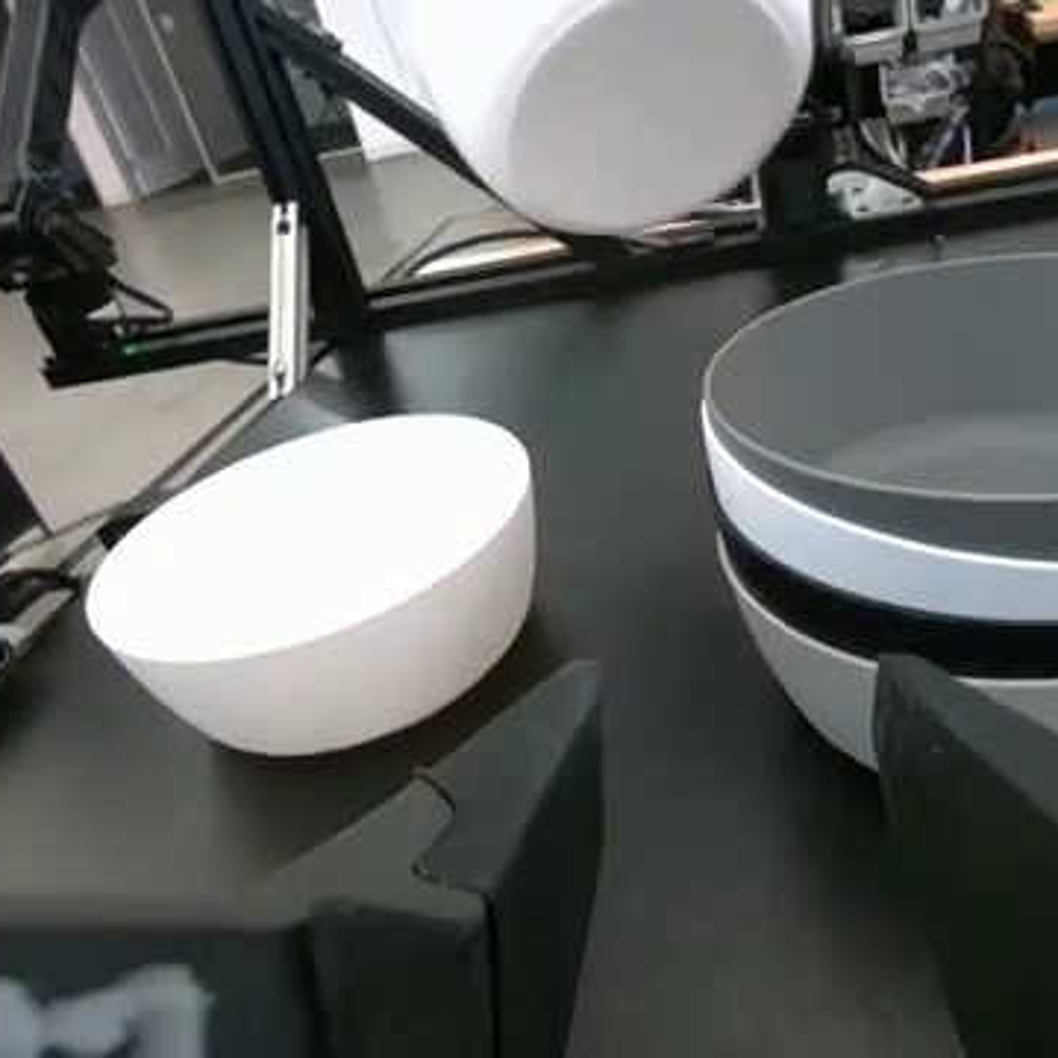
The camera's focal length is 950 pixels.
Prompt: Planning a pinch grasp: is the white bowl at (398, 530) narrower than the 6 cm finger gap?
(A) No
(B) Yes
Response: A

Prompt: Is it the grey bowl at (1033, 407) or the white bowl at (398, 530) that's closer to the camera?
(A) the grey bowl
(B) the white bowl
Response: A

